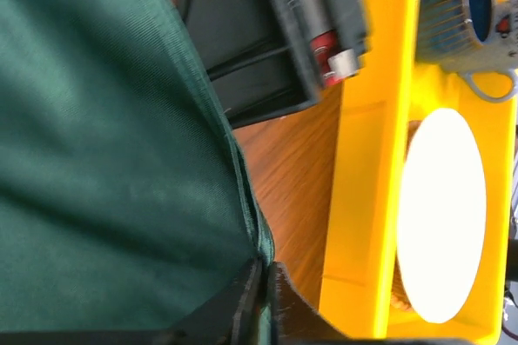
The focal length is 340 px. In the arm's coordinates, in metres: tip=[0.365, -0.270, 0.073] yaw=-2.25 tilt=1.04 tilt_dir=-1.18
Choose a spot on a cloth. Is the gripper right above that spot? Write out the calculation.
Cloth: pixel (131, 213)
Spot straight below the gripper: (235, 261)
Error right in the picture ~ -0.044 m
Error up in the picture ~ 0.024 m
Picture right, in the arm's axes = (cos(yaw), sin(yaw)) = (cos(-2.25), sin(-2.25)) = (-0.628, -0.778)
Picture up, in the arm's axes = (-sin(yaw), cos(yaw)) = (0.778, -0.628)
Move = error right * picture right + error up * picture up = -0.044 * (-0.628, -0.778) + 0.024 * (0.778, -0.628) = (0.046, 0.019) m
Target = tip + move = (0.365, -0.270) + (0.046, 0.019) = (0.411, -0.251) m
Distance to move = sqrt(0.046**2 + 0.019**2) = 0.050 m
Lined up (within 0.02 m)? 0.050 >= 0.02, so no
